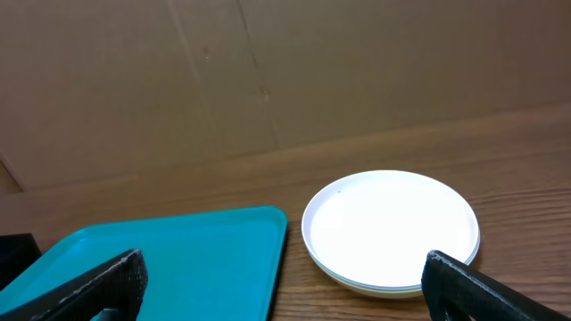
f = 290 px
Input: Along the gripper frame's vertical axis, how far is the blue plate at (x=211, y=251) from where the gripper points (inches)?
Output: 8.2 down
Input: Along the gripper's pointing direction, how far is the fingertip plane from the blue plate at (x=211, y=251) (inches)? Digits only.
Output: 9.3
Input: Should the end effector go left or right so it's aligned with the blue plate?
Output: left
